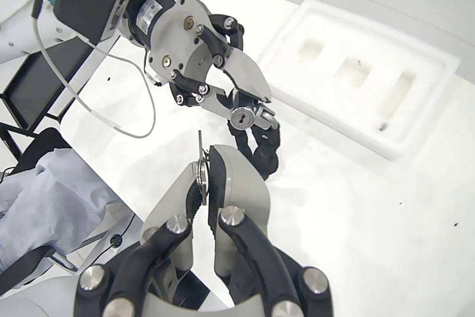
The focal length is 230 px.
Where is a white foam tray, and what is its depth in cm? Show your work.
Location: (349, 71)
Endpoints: (275, 35), (432, 113)
Size in pixels = √((432 − 275)² + (113 − 35)²) = 175 px
True size ≈ 32.0 cm
Distance = focal length × true size ÷ size in pixels = 230 × 32.0 ÷ 175 = 42.1 cm
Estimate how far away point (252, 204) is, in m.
0.097
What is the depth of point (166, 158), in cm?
52.0
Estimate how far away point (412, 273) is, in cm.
34.9
